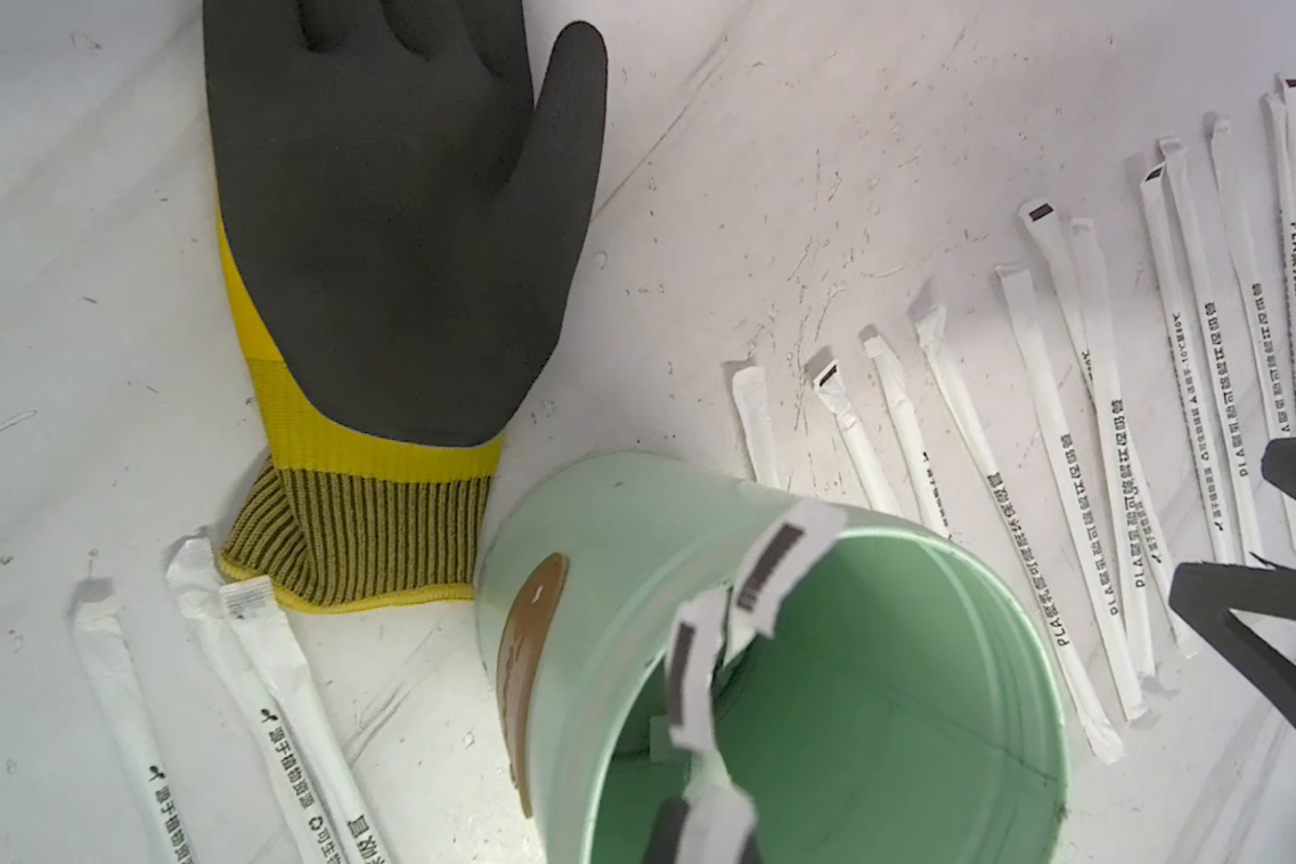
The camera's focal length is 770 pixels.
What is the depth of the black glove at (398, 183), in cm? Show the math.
True size ~ 10.8 cm
Opposite edges: (219, 190), (595, 177)
Apparent size = sqrt((595 - 219)**2 + (190 - 177)**2) = 376 px
Depth = focal length * true size / apparent size = 770 * 10.8 / 376 = 22.1 cm
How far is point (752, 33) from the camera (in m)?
0.301
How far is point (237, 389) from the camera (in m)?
0.238
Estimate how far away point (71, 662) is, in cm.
22.5
